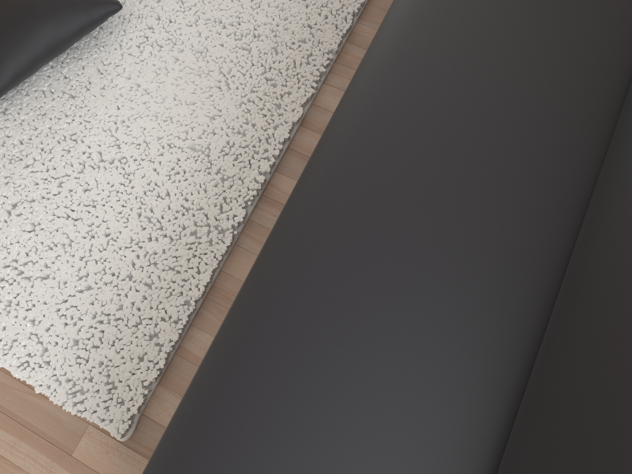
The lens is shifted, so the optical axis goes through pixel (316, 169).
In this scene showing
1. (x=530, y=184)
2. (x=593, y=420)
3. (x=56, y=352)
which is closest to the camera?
(x=593, y=420)

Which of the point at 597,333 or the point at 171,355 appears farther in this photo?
the point at 171,355

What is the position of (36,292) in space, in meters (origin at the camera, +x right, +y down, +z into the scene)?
(-0.80, 0.35, 1.55)

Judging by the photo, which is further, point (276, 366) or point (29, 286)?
point (29, 286)

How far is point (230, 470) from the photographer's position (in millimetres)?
973

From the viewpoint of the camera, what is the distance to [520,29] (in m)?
1.26

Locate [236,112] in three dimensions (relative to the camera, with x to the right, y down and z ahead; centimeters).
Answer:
(-25, -18, 173)

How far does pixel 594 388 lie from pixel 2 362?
1.46 m

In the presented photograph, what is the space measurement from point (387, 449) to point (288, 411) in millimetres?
189

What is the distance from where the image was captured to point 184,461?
99cm

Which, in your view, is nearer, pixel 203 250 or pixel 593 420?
pixel 593 420

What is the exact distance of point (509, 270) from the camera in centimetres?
107

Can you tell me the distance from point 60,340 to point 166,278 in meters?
0.33

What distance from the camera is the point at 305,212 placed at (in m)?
1.14

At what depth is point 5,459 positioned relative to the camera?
1439 millimetres

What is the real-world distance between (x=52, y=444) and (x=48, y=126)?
3.05 feet

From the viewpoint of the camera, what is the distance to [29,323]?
1.53 m

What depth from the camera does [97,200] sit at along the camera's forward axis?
164cm

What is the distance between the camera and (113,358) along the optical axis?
148 cm

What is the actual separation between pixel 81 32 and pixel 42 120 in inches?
12.2

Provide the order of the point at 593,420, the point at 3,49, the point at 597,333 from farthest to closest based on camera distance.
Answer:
the point at 3,49
the point at 597,333
the point at 593,420

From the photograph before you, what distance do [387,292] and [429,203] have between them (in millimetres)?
205

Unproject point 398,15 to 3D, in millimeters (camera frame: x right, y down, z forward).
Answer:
(198, -371, 1303)
